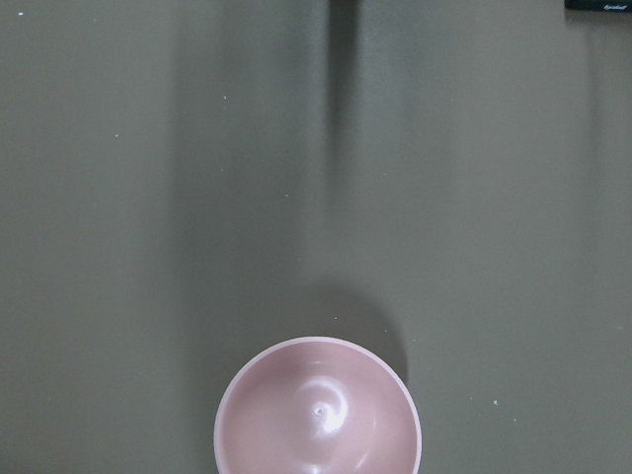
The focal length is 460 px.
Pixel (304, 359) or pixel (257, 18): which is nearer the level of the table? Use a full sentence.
Of pixel (304, 359) and pixel (257, 18), pixel (257, 18) is lower.
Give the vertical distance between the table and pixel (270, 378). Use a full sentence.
Relative to the table, the height of pixel (270, 378) is 21 mm.
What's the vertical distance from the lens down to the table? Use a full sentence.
The camera is 354 mm above the table.
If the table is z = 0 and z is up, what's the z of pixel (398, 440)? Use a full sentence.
Pixel (398, 440) is 36 mm above the table.
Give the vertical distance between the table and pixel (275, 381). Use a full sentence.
Relative to the table, the height of pixel (275, 381) is 16 mm.
